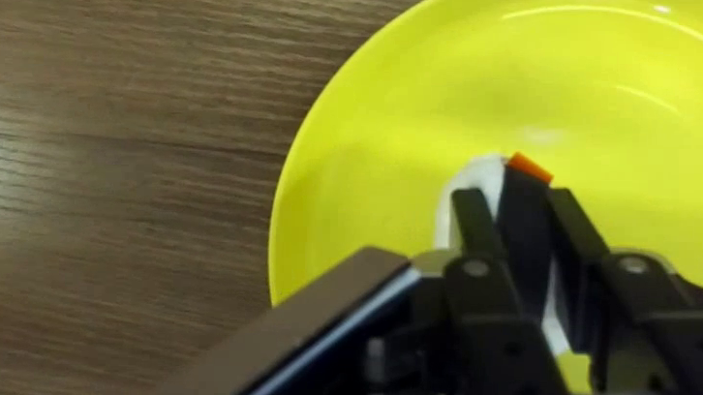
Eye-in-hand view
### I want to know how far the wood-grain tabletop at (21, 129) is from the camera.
25.7cm

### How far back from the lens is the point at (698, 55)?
20.1cm

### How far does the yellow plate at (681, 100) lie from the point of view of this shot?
20.7cm

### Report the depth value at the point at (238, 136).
24.1cm

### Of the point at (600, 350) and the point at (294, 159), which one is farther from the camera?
the point at (294, 159)

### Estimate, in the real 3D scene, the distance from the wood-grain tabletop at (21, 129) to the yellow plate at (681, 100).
22.0cm

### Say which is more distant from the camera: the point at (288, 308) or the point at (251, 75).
the point at (251, 75)

